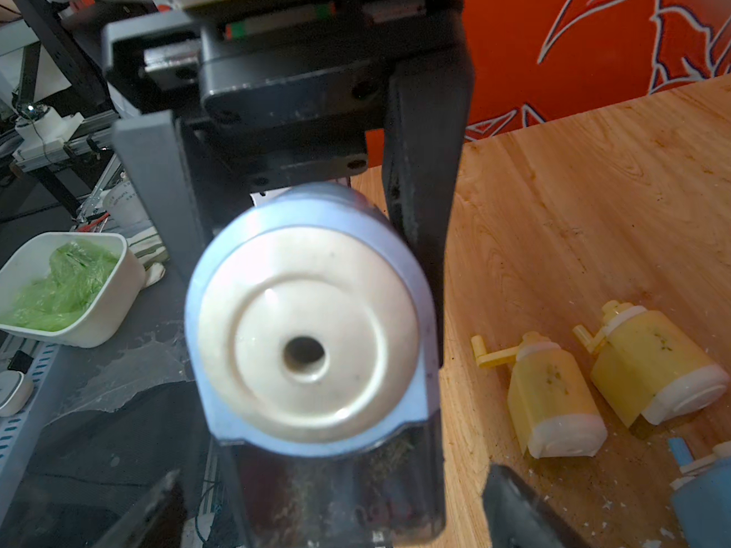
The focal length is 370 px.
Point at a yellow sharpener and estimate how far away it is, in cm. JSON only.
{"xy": [655, 377], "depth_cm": 27.1}
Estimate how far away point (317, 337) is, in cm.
7.2
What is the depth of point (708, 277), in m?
0.379
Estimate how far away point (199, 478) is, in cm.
38.4
